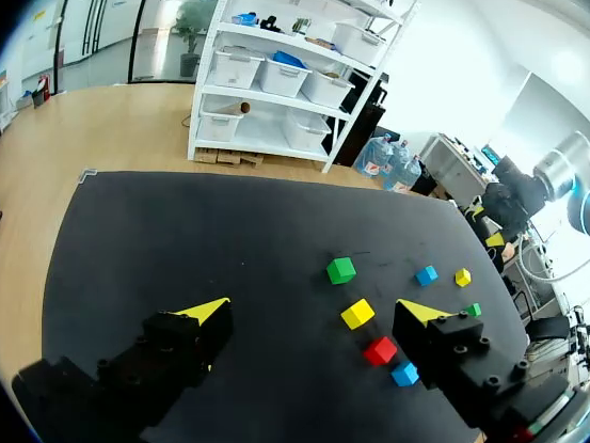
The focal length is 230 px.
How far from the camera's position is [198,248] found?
29.4cm

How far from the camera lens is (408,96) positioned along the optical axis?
1.885 m

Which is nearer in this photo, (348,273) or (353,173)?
(348,273)

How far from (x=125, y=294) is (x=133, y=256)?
5.4 centimetres

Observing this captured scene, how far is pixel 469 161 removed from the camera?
1883mm

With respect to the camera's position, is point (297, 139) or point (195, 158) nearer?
point (195, 158)

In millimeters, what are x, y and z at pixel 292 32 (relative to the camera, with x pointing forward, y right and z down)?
(1071, -43, -1216)

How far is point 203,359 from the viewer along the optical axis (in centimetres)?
6.9

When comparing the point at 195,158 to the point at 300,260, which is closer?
the point at 300,260

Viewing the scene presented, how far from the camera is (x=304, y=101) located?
4.343 feet

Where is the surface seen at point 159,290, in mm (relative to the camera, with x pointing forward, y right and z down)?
(233, -169, 85)

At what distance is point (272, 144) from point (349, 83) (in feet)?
2.331

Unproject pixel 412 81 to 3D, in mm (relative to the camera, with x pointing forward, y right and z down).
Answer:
(1748, 1175, -1448)

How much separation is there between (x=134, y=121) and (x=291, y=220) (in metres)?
2.028

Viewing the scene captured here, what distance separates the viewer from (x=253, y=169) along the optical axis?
1596mm

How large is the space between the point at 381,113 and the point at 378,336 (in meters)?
1.837

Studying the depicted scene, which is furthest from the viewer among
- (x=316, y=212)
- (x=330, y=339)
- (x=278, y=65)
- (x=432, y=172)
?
(x=432, y=172)

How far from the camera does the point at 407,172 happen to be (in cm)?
182.8

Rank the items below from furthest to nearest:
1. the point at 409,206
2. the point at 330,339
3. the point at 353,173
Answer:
the point at 353,173
the point at 409,206
the point at 330,339

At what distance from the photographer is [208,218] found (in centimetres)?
33.2

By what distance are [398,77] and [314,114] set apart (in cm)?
101.4

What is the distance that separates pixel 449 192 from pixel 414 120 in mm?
1350

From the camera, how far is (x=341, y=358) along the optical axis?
257mm
